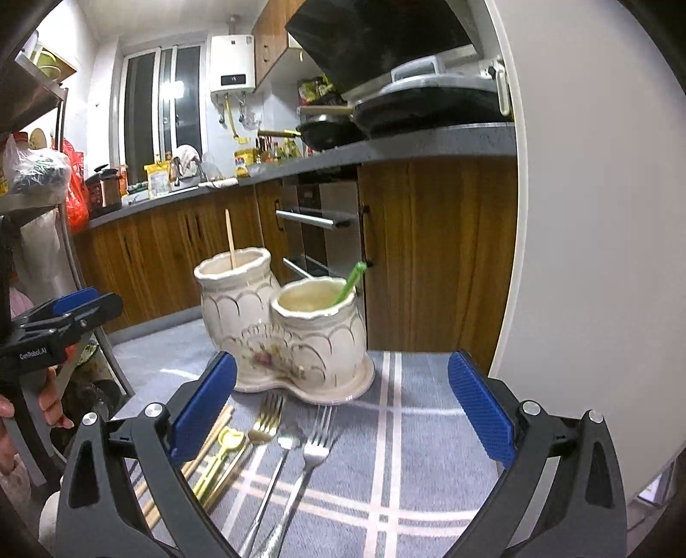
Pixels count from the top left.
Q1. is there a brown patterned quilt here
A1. no

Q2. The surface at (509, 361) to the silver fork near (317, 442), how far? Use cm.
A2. 22.5 cm

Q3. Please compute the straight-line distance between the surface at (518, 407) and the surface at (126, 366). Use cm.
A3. 165.3 cm

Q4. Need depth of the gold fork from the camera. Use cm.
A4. 24.0 cm

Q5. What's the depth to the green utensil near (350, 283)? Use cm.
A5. 24.1 cm

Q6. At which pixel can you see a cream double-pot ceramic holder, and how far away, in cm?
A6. (292, 339), 22.6 cm

